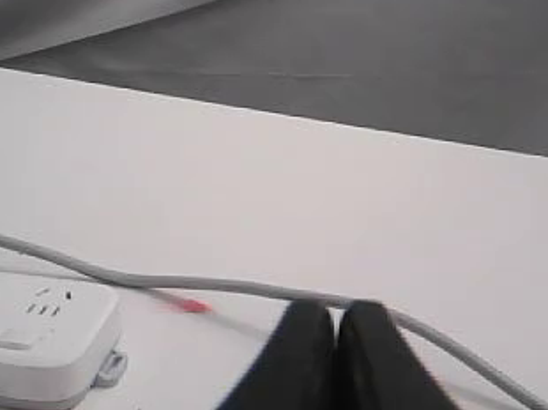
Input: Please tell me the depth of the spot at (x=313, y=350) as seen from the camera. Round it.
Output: I'd say 10 cm.
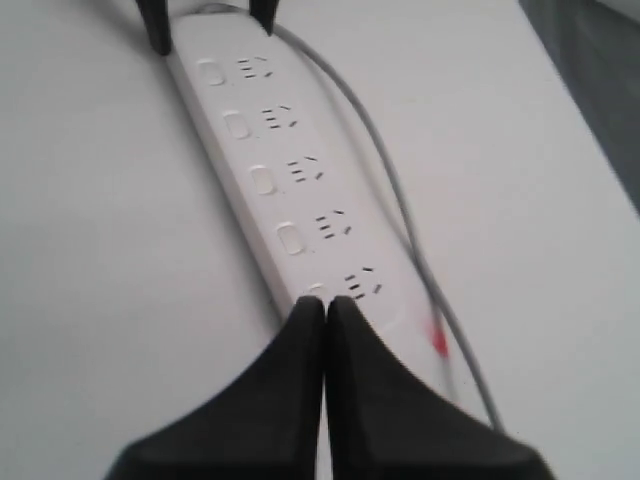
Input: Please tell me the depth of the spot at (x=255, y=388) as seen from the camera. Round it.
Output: I'd say 7 cm.
